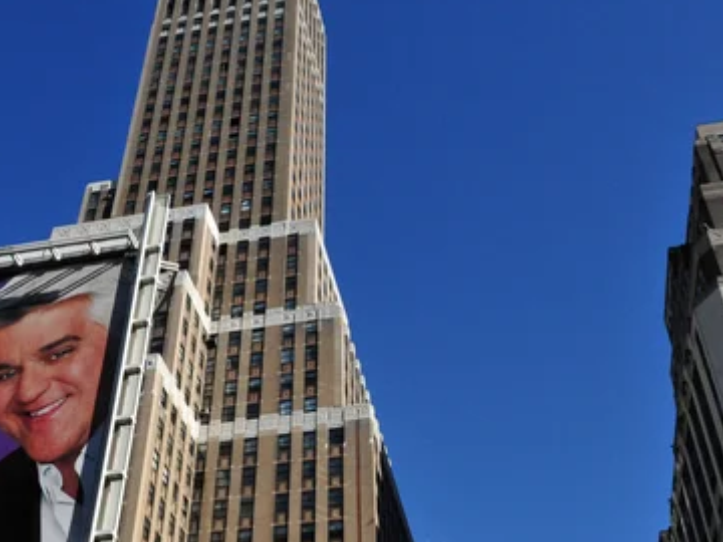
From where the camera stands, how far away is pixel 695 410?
265ft

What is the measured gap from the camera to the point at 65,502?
44.0 metres

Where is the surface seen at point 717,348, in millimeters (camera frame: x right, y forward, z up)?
(24662, 71359, -5397)

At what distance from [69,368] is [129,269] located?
7443 mm

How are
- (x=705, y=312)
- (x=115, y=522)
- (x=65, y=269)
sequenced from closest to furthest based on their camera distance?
1. (x=115, y=522)
2. (x=65, y=269)
3. (x=705, y=312)

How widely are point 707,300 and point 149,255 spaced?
41.1 meters

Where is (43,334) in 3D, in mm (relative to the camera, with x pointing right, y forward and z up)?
(-16493, 51592, -3272)

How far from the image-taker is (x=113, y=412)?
47.2 m

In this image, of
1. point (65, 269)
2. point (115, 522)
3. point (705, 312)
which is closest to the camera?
point (115, 522)

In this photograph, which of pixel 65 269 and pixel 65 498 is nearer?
pixel 65 498

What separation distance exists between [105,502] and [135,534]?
30290 mm

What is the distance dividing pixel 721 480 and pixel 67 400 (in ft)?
159

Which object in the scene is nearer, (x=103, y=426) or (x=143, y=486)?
(x=103, y=426)

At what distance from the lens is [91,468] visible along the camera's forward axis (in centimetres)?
4514

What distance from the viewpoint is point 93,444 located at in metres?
46.0

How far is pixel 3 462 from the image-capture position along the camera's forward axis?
151 ft

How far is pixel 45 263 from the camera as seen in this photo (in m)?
56.9

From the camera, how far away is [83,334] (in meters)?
51.2

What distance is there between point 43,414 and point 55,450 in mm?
2364

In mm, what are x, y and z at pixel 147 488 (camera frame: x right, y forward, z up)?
(-16431, 76460, -16730)

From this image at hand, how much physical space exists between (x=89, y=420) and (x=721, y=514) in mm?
49556

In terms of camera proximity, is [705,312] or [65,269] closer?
[65,269]

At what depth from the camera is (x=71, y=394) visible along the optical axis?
159ft
